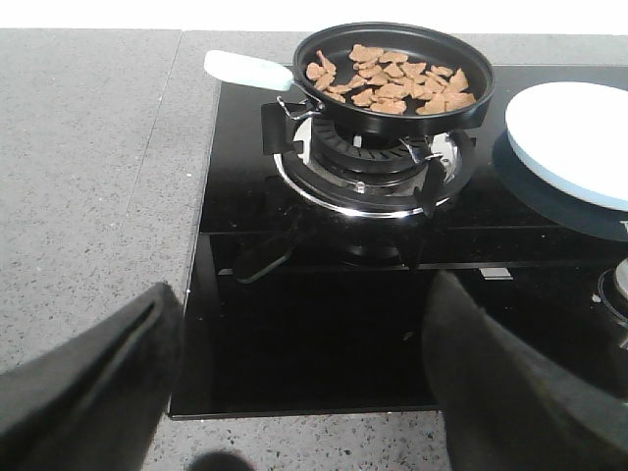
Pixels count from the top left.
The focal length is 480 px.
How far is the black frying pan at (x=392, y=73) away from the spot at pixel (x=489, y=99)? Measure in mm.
87 millimeters
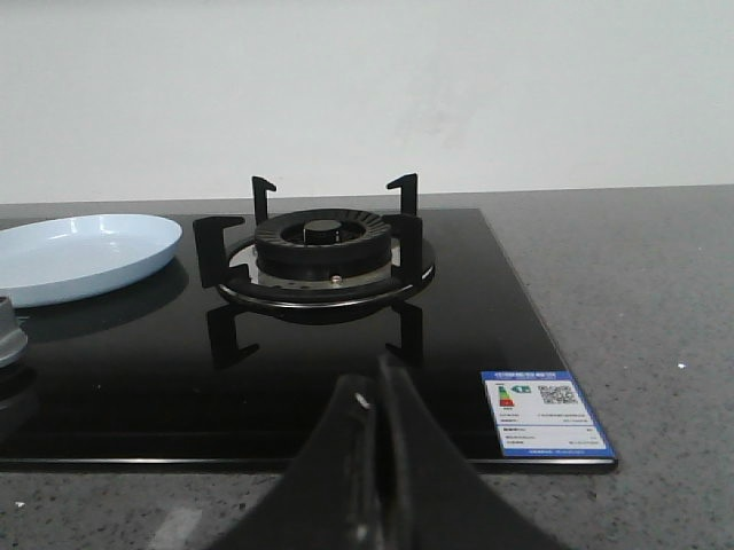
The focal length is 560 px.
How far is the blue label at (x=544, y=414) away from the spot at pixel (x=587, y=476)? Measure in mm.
36 millimeters
